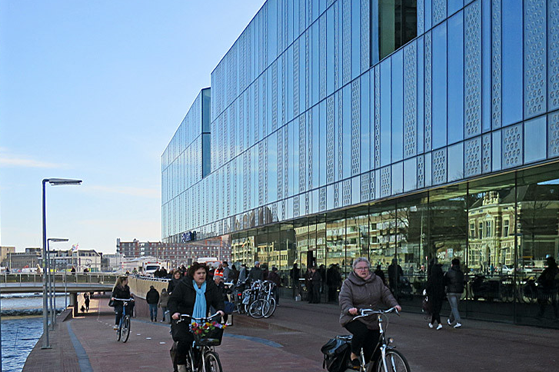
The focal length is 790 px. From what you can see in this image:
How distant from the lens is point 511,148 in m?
18.9

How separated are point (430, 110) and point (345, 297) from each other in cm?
1538

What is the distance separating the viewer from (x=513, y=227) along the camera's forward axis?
69.3 feet

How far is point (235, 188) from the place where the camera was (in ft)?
162

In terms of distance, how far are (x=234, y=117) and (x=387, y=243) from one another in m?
23.1

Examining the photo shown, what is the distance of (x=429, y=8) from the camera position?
23.8 metres

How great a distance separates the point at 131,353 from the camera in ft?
52.8

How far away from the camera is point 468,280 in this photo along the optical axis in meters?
23.2

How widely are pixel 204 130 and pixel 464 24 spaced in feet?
140

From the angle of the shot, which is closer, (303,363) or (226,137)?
(303,363)

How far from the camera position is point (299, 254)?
135 feet

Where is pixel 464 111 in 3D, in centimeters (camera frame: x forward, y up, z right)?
(2124, 204, 504)

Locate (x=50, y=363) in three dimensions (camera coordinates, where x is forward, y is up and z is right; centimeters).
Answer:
(1480, -332, -427)

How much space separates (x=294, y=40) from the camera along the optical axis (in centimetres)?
3782

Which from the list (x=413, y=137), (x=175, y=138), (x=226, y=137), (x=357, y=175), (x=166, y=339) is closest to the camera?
(x=166, y=339)

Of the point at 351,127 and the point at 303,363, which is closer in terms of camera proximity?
the point at 303,363

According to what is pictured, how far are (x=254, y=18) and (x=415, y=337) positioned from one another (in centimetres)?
3209

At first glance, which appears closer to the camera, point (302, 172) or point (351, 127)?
point (351, 127)

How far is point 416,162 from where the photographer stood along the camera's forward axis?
957 inches

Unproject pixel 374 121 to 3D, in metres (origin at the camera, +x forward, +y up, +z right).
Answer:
(28.03, 2.30, 3.38)

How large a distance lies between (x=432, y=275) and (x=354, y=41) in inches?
528

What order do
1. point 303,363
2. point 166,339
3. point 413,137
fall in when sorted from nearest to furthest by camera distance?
point 303,363
point 166,339
point 413,137

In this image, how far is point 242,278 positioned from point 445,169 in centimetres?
1072
